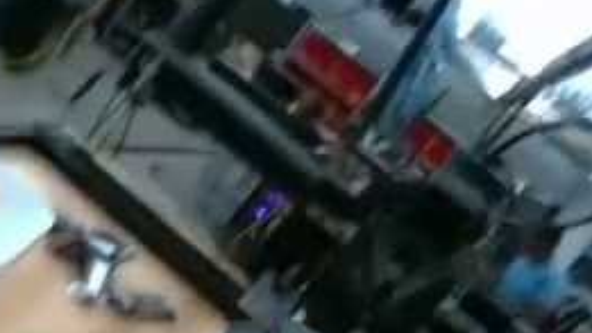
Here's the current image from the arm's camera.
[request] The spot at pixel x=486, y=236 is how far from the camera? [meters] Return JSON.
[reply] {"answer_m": 0.600}
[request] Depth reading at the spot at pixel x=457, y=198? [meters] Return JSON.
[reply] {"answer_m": 0.591}
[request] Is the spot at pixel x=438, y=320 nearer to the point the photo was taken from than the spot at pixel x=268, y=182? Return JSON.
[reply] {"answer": true}
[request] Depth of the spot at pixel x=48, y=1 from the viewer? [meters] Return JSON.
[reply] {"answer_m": 4.608}
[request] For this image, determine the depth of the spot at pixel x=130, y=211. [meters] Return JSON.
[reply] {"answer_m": 0.771}
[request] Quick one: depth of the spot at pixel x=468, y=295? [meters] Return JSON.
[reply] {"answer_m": 0.588}
